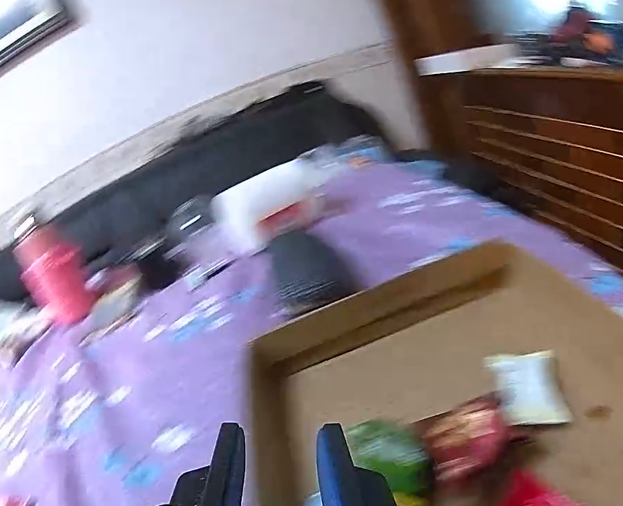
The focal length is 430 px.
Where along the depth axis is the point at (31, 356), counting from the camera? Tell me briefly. 49.6 cm or so.
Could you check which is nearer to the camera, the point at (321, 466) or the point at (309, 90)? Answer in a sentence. The closer one is the point at (321, 466).
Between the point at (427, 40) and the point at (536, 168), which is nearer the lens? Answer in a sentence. The point at (536, 168) is closer to the camera.
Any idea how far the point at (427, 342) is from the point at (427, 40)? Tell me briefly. 127.2 cm or so.
